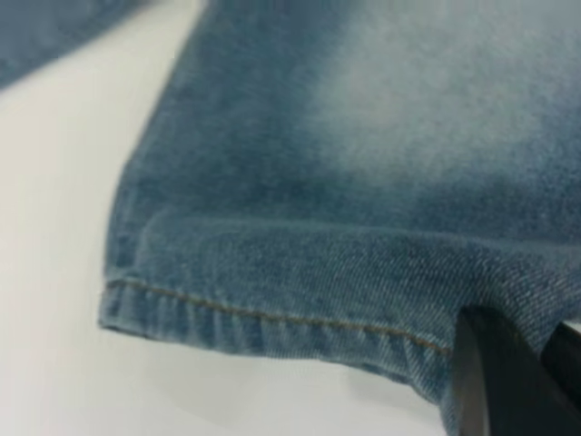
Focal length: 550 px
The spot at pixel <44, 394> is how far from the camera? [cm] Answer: Roughly 31.3cm.
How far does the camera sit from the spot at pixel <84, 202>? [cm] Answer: Close to 30.1cm.
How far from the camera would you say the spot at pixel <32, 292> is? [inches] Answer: Looks like 12.3in.
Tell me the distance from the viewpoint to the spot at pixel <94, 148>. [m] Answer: It's 0.298m away.
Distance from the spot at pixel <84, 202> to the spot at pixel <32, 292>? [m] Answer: Just about 0.061m.
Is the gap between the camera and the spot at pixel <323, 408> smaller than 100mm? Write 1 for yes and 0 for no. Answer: 0
